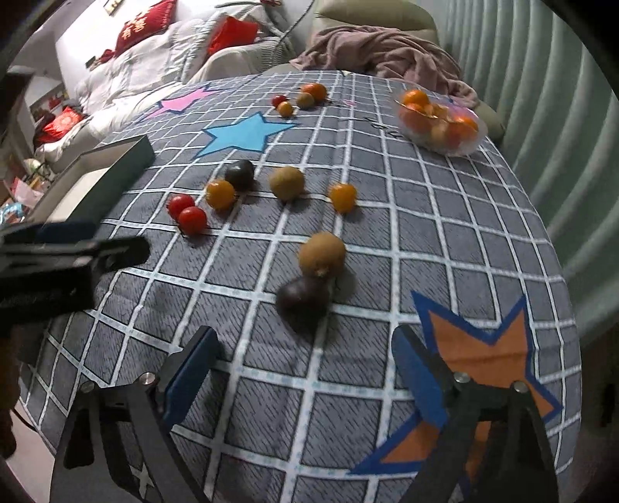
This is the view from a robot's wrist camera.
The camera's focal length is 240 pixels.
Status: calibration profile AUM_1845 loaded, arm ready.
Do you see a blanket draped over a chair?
Yes, there is one on the chair behind the table.
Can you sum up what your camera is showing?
A table with a grey checked cloth holds scattered fruit, a see-through bowl and star-shaped decorations, with a gripper in front and chairs and a sofa behind.
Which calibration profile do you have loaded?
AUM_1845
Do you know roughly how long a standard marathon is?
About 42.2 kilometres
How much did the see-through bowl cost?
I can't tell its price from the picture.
Where along the depth axis is the kiwi at (322, 254), counting from the camera (millimetres)?
122 mm
